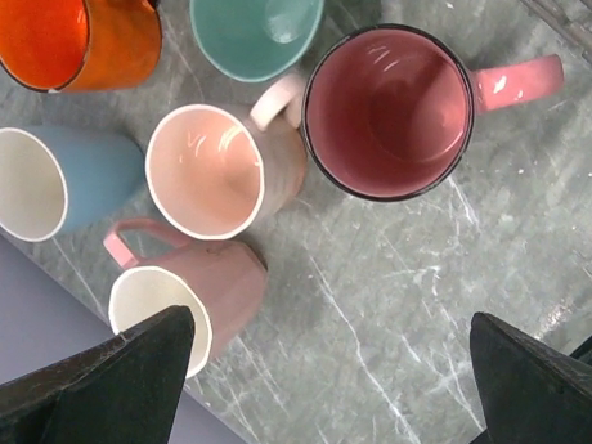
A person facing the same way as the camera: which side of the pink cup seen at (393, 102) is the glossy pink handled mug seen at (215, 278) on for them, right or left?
left
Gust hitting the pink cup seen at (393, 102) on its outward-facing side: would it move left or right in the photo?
left
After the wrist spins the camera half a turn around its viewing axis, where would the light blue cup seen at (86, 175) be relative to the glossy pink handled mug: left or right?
right
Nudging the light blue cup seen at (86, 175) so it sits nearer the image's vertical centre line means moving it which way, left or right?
right
